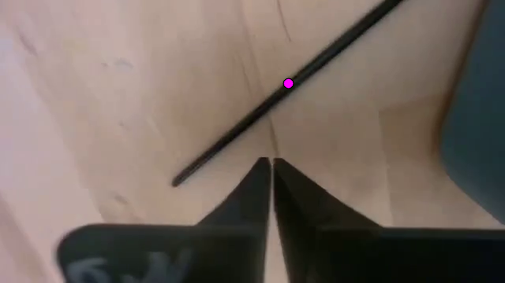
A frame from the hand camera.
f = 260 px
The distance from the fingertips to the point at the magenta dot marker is 2 inches.
